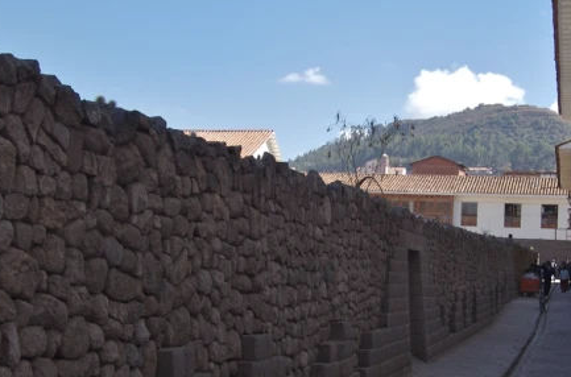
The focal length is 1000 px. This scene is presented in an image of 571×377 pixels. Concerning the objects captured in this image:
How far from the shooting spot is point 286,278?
8702 millimetres

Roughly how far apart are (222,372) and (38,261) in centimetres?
266

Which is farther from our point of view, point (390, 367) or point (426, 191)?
point (426, 191)

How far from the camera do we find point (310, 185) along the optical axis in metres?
9.40

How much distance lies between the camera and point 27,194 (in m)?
4.80

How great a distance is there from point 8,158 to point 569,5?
57.2 feet

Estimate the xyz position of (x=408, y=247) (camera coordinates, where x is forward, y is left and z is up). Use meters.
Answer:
(14.09, -1.75, -0.84)

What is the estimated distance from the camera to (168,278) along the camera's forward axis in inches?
251

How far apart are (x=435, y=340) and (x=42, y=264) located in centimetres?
1169

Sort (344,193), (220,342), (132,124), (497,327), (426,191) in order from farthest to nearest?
(426,191) > (497,327) > (344,193) > (220,342) > (132,124)

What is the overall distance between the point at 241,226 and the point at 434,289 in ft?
30.6

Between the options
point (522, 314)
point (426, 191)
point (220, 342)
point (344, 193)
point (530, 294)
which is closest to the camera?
point (220, 342)

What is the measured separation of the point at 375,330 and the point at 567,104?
1845cm

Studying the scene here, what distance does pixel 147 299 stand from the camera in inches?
239

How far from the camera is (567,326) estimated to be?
23627 millimetres

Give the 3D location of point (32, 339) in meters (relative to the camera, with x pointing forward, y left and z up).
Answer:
(4.82, 1.21, -0.72)

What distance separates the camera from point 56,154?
510 centimetres

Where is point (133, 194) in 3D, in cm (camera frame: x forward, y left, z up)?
(589, 88, -4)

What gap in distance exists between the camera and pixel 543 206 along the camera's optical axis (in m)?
62.2

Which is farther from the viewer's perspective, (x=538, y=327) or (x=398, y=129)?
(x=398, y=129)

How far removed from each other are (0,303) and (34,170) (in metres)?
0.69

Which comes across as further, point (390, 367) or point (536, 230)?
point (536, 230)

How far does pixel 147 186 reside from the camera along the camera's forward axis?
19.9ft
